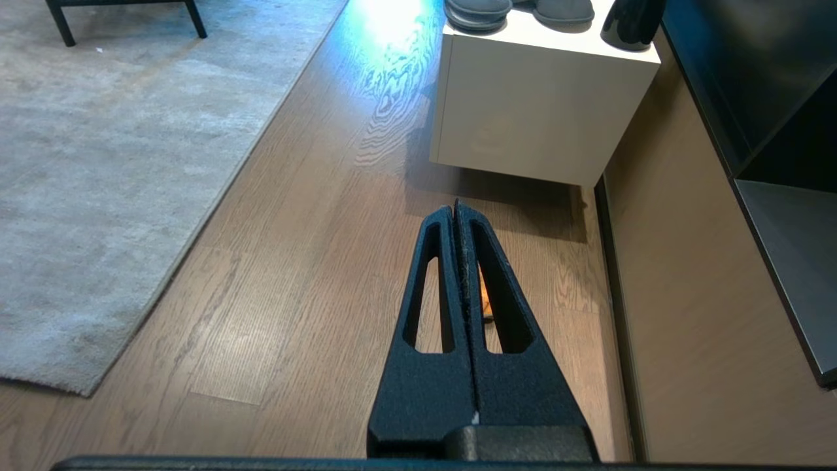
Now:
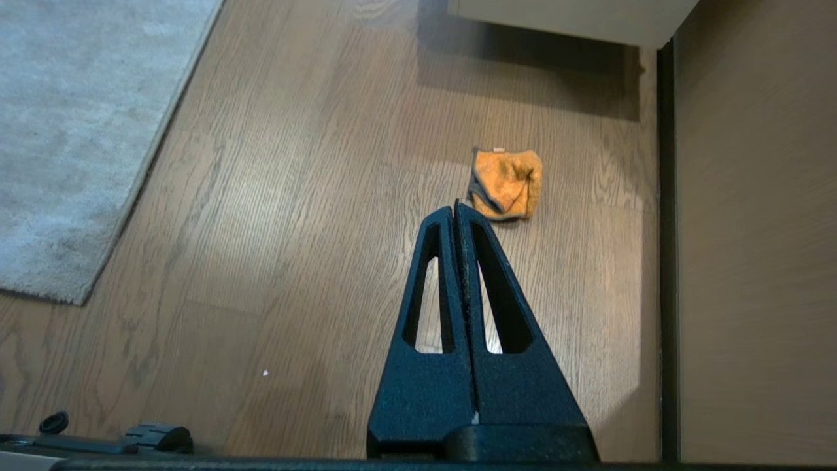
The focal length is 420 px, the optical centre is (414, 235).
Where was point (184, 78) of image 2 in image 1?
[213, 205]
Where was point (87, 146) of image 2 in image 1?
[122, 256]
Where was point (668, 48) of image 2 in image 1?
[601, 187]
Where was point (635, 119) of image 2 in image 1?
[584, 241]
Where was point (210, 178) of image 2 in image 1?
[225, 284]
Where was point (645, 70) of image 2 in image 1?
[587, 205]
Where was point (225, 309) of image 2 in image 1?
[226, 400]
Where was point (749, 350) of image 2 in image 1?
[694, 414]
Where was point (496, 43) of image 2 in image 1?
[468, 184]
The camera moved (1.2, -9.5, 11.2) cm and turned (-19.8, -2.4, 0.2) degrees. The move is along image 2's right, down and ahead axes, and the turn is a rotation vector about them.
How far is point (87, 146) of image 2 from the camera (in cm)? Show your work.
In image 1: (122, 256)
Lens distortion: small
Without the rotation = (122, 256) rotated by (19.8, 2.4, -0.2) degrees = (136, 110)
Disparity in x = 136 − 87 = 49 px
Pixels from centre = 136 − 414 = -278 px
Depth = (focal length × move right − pixels from centre × move ahead) ÷ disparity = (420 × 1.2 − (-278) × 11.2) ÷ 49 = (504 − (-3113.6)) ÷ 49 = 3617.6 ÷ 49 = 73.8 cm
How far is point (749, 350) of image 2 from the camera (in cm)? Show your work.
In image 1: (694, 414)
Lens distortion: too large to triangulate
Depth ≈ 48.9 cm
